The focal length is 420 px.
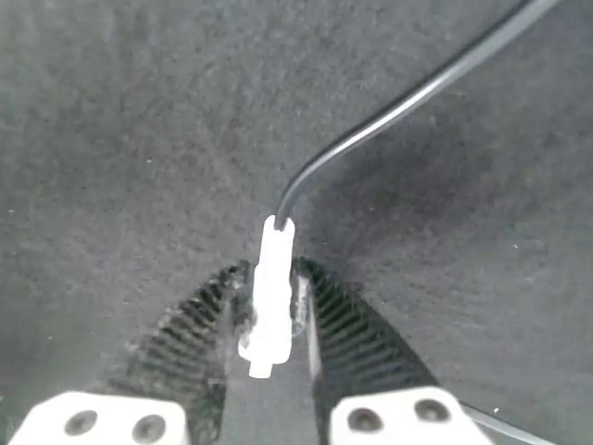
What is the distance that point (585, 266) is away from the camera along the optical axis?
0.147 meters

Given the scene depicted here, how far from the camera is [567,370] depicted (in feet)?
0.598

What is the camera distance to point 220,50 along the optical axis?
0.112 metres

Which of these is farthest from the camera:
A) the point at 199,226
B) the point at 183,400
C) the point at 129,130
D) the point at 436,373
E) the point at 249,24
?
the point at 436,373

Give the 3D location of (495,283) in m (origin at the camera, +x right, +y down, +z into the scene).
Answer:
(0.074, 0.024, 0.154)

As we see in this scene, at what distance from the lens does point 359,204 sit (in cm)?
13.8

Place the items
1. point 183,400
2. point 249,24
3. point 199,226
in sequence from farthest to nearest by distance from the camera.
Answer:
point 199,226, point 249,24, point 183,400

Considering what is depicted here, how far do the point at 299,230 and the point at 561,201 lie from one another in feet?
0.273

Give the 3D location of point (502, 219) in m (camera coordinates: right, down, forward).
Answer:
(0.069, 0.001, 0.138)

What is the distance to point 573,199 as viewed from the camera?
5.19 inches

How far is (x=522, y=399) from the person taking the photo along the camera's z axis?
0.196 meters

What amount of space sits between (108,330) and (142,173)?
0.088 m

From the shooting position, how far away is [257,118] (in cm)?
12.2

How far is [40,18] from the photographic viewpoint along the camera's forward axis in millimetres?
110

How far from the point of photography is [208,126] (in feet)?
0.410

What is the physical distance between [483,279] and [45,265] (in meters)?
0.166

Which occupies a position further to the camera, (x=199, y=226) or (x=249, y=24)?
(x=199, y=226)

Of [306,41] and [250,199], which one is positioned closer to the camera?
[306,41]

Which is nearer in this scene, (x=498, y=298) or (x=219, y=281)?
(x=219, y=281)

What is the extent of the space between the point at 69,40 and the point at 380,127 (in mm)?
87

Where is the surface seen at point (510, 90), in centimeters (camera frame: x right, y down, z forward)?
(5.9, -3.4, 11.3)

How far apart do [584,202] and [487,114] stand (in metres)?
0.047

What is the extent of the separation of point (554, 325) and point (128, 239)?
167 mm
